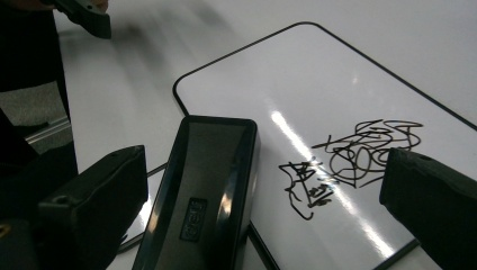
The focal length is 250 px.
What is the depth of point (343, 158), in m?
0.16
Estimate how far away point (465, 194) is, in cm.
6.1
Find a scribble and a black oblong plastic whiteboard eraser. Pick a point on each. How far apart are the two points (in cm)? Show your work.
Scribble: at (357, 152), depth ≈ 16.2 cm
Black oblong plastic whiteboard eraser: at (194, 239), depth ≈ 11.8 cm
Difference in the image plane ≈ 10.8 cm
Depth difference = 16.2 − 11.8 = 4.4 cm
Distance = √(difference in the image plane² + depth difference²) = √(10.8² + 4.4²) = 11.7 cm
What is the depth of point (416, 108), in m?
0.17
